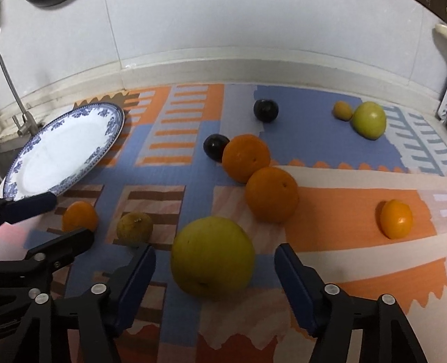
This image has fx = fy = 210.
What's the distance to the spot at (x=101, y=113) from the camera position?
28.0 cm
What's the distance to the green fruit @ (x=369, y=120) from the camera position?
21.2 cm
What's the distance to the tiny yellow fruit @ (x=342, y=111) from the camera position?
24.5 cm
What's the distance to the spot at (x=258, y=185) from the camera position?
14.8 cm
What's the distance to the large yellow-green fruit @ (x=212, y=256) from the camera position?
10.3 cm
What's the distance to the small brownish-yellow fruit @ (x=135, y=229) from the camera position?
13.7 cm
